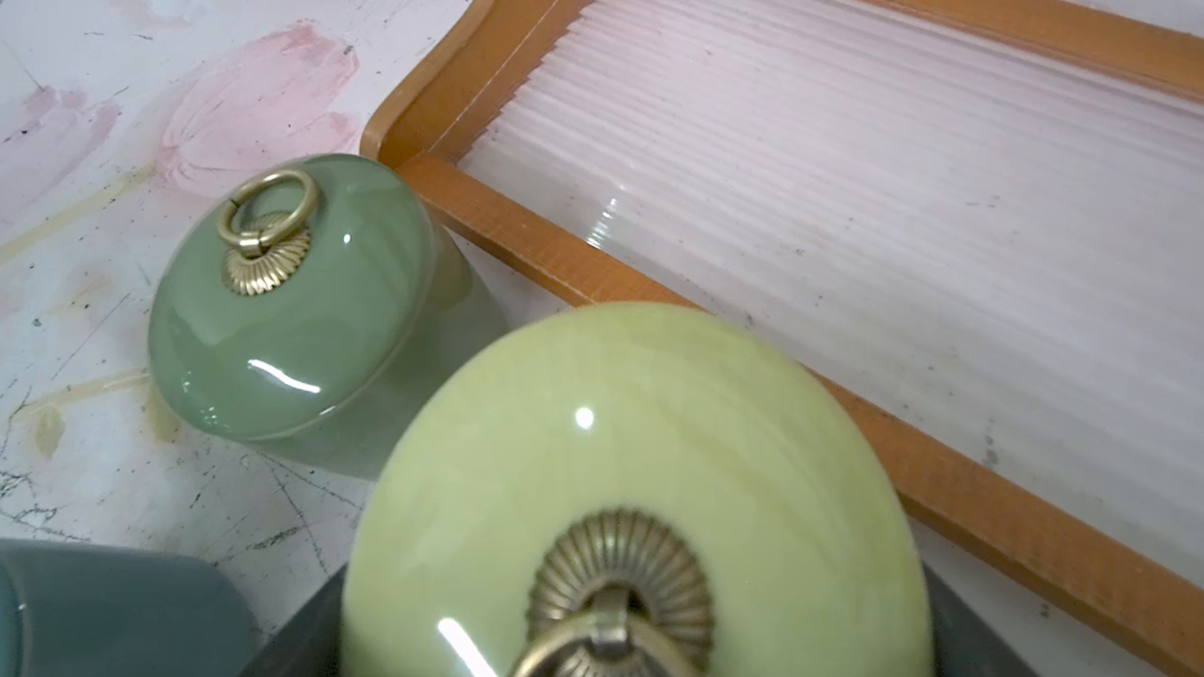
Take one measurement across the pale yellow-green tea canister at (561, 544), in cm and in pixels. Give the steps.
Physical span: about 7.9 cm
Endpoints: (354, 544), (915, 544)
Span in the image = 915 - 354 = 561 px
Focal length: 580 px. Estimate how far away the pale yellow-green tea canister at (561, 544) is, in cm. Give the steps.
Depth = focal length * physical span / span in the image = 580 * 7.9 / 561 = 8.2 cm
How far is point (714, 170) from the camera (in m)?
0.233
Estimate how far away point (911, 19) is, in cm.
24.8
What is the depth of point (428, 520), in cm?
8.3
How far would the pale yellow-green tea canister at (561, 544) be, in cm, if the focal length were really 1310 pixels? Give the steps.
Depth = focal length * physical span / span in the image = 1310 * 7.9 / 561 = 18.4 cm
